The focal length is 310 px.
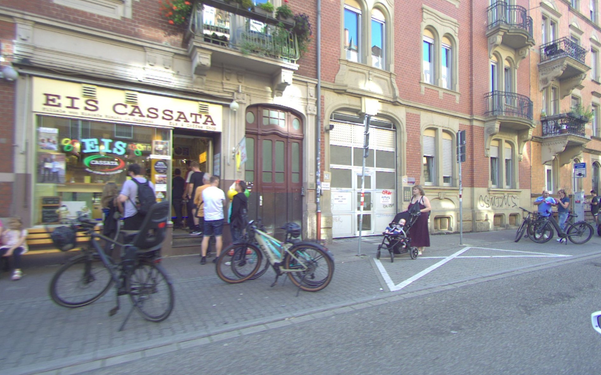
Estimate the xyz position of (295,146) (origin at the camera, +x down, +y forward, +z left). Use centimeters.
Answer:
(-117, 937, 16)

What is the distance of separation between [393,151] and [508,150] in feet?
23.7

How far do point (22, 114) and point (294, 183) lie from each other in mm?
5910

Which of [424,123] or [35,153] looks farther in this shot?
[424,123]

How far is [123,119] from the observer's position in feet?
21.4

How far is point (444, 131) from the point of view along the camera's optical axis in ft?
40.2

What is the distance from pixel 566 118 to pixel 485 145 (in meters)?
6.63

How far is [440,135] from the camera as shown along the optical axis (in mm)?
12075

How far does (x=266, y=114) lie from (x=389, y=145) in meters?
4.71

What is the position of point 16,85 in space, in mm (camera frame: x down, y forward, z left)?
(-1777, 5733, 5156)

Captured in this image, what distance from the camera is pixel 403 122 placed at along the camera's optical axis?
10.8 m

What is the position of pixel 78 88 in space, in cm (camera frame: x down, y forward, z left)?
(-186, 617, 434)

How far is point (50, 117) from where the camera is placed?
651 centimetres

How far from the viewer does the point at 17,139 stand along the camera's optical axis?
573 cm

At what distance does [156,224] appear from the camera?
3.25 metres

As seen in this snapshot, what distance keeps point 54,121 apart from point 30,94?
0.95 m

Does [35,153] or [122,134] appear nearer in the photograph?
[35,153]

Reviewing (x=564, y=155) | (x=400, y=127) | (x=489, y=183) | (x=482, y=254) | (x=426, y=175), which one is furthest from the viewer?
(x=564, y=155)

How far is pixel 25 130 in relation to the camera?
19.0ft

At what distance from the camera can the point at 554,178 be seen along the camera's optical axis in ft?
53.9

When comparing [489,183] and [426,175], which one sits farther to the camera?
[489,183]

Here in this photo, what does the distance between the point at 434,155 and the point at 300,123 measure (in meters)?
5.83

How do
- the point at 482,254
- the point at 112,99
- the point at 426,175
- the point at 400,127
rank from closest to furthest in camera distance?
the point at 112,99 < the point at 482,254 < the point at 400,127 < the point at 426,175
